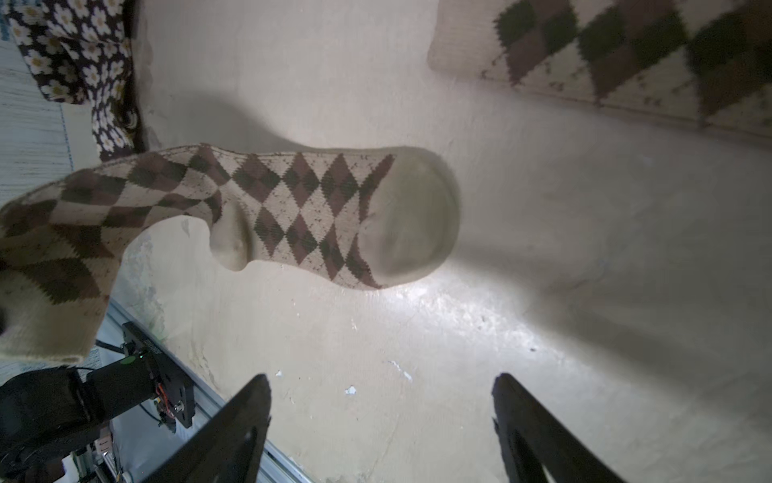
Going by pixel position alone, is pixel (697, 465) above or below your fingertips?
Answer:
Below
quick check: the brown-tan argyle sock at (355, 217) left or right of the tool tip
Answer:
Left
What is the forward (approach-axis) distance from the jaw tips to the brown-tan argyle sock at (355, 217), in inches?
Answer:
3.4 inches
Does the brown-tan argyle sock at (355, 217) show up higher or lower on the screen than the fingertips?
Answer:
Higher
